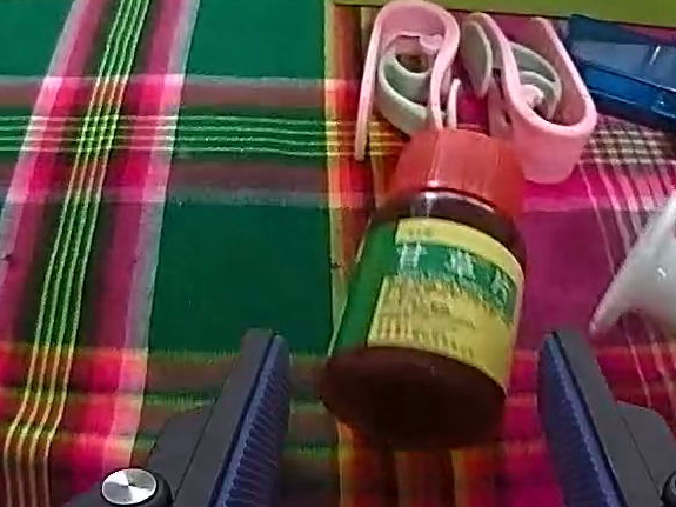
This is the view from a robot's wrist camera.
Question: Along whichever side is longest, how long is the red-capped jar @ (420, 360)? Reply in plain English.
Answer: My estimate is 6.2 cm.

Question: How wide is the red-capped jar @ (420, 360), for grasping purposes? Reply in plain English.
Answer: Best guess: 2.9 cm.

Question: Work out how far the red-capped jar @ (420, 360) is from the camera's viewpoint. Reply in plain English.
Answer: Maybe 10.7 cm.

